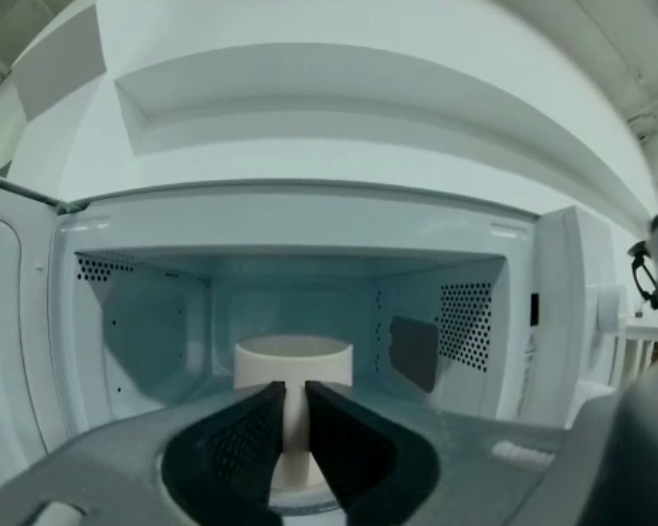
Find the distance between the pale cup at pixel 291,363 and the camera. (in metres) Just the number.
0.113
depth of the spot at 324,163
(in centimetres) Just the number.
49.0
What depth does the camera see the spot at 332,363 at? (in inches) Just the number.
4.6
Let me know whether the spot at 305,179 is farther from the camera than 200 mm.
no
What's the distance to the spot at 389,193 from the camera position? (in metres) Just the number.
0.113
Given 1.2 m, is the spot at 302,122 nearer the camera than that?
yes
